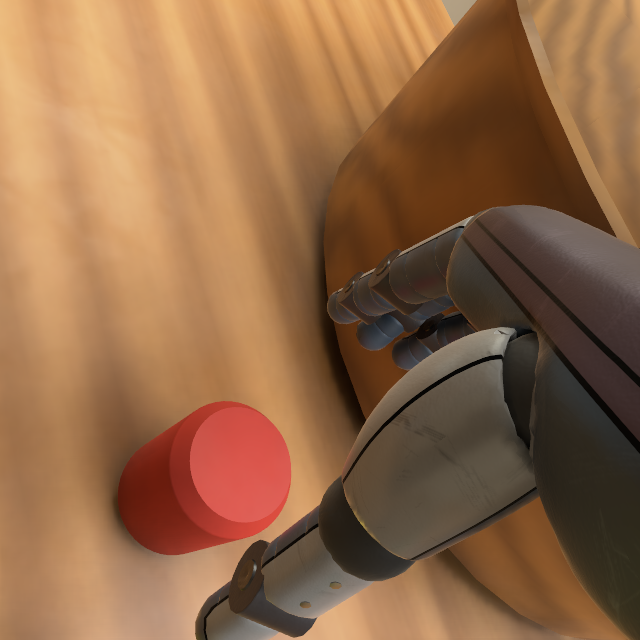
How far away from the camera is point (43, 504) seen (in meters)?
0.189

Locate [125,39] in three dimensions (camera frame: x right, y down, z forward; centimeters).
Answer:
(-10.6, -15.3, 30.3)

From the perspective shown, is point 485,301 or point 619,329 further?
point 485,301

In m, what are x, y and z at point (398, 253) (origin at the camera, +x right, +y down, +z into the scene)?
(0.021, -0.018, 0.149)

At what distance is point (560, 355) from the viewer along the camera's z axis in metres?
0.067

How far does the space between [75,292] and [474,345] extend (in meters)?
0.192

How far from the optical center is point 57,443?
0.200 m

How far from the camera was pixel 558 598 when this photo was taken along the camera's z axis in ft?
0.826

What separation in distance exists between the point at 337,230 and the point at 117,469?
0.161 m

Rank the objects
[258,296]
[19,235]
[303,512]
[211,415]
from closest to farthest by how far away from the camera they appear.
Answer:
[211,415] < [19,235] < [303,512] < [258,296]

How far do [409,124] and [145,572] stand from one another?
0.729 feet

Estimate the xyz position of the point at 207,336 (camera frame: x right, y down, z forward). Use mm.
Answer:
(-52, 8, 256)

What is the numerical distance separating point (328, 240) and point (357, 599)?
177mm

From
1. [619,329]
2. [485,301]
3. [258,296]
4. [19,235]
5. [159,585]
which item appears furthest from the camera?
[258,296]

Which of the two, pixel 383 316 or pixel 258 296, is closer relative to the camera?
pixel 383 316

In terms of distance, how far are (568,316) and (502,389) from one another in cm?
1.3

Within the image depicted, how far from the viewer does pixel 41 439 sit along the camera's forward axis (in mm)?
197

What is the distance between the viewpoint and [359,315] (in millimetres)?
171

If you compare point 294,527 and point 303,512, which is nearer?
point 294,527

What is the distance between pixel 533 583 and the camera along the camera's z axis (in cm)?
25.1

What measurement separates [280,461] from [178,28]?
277 mm

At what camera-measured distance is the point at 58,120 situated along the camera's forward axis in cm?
25.6

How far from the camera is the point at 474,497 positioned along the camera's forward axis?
0.077 metres
